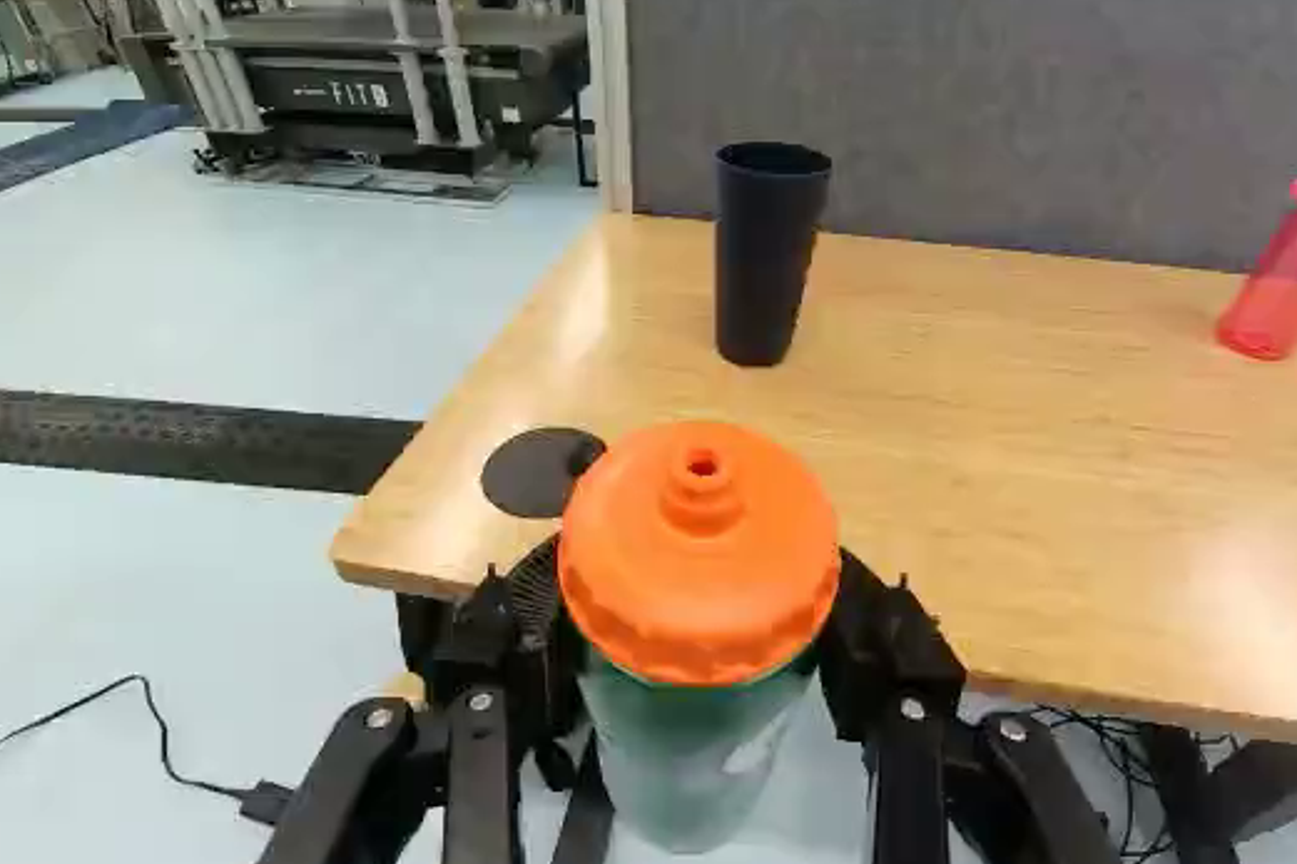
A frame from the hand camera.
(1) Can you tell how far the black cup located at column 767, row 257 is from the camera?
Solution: ~46.5 centimeters
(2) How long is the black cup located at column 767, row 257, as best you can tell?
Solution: ~18.1 centimeters
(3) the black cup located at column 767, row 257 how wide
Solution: ~7.5 centimeters
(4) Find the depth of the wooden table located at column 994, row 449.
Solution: ~46.6 centimeters
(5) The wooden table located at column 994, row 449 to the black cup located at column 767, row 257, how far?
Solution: ~23.4 centimeters
